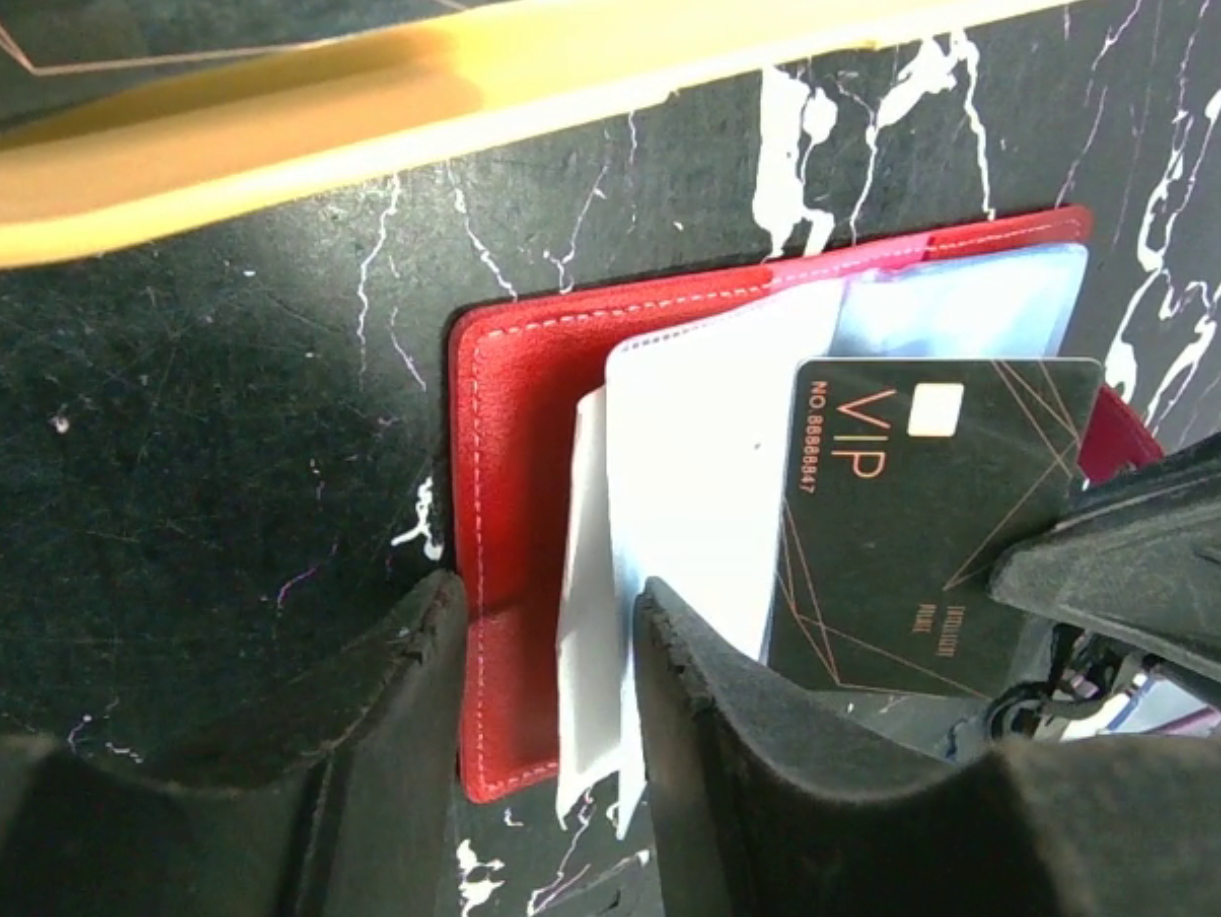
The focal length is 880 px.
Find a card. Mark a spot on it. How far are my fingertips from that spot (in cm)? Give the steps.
Where the fingertips would meet: pixel (544, 592), depth: about 14.9 cm
Card: pixel (936, 443), depth: about 16.7 cm
Ahead = object depth - fingertip depth = 16.7 - 14.9 = 1.8 cm
Right of the fingertips: about 7.5 cm
Down from the fingertips: about -2.6 cm
Total distance = sqrt(ahead^2 + right^2 + down^2) = sqrt(1.8^2 + 7.5^2 + (-2.6)^2) = 8.1 cm
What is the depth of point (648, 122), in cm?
12.6
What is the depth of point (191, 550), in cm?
12.0
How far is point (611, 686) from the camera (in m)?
0.18
